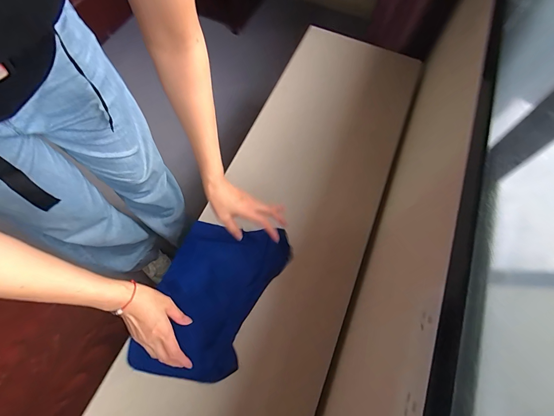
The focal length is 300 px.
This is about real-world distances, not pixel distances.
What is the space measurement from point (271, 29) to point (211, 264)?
59.22 inches

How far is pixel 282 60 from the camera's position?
5.609 feet

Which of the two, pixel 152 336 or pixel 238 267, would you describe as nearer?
pixel 152 336

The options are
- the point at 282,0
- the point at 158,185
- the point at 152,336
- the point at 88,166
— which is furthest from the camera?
the point at 282,0

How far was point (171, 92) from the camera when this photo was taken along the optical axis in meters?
0.457

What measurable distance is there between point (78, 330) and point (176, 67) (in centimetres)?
101.0

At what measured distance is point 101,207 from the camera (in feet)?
2.343

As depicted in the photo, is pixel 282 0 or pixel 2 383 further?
pixel 282 0

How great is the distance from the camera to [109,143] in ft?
2.106

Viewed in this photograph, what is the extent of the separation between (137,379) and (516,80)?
93.1 centimetres

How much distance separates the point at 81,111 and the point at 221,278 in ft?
1.400

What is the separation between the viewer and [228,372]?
60.2 centimetres

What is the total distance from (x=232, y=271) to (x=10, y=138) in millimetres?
461

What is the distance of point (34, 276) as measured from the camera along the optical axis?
1.207 ft

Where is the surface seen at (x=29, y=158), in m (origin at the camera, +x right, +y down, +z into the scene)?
(-0.445, -0.088, 0.540)

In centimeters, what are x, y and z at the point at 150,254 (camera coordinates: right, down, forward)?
(-43.9, 16.1, 104.5)

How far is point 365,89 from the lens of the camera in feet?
3.296

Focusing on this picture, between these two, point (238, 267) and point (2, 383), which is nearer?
point (238, 267)

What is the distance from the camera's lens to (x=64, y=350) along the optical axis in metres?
1.000

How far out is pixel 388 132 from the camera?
35.82 inches

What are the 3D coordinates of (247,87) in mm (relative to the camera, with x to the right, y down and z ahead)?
(-175, -718, 1792)

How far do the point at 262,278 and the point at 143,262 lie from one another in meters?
0.554

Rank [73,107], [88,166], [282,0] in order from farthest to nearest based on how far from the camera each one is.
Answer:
[282,0] → [88,166] → [73,107]
